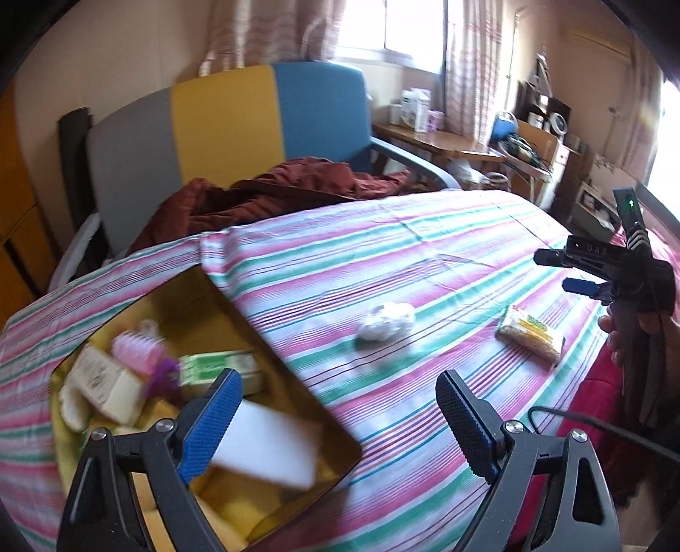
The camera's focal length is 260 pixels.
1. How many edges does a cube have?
Twelve edges
2. What distance is the gold box @ (293, 374) from the camera at (centimetres)? Digits only.
19.0
3. Let me know how far beyond the point at (427, 417) the point at (216, 241) sits along the viewing direction. I need it in centimetres. Digits only.
20.1
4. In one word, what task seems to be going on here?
Tidying
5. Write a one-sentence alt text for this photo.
Two hand-held grippers are over a striped cloth with a gold box of assorted items, a crumpled white item and a small packet on it.
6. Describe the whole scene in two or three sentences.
A surface covered with a colourful striped cloth holds a gold box full of small items, with a crumpled white item and a yellowish packet lying outside it. Black gripper jaws show at the bottom, and a hand holds another black gripper at the right. Behind are a grey, yellow and blue chair with a reddish-brown cloth on it, curtained windows and a cluttered desk.
7. Quick one: the point at (261, 155) or the point at (113, 271), which is farther out from the camera?
point at (261, 155)
